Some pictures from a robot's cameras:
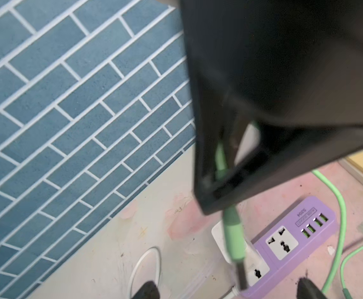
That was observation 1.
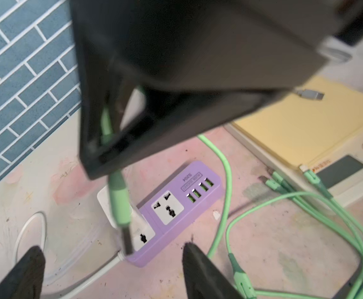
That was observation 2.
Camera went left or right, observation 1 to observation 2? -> right
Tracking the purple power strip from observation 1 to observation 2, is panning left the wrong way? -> no
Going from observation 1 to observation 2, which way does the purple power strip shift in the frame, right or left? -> left
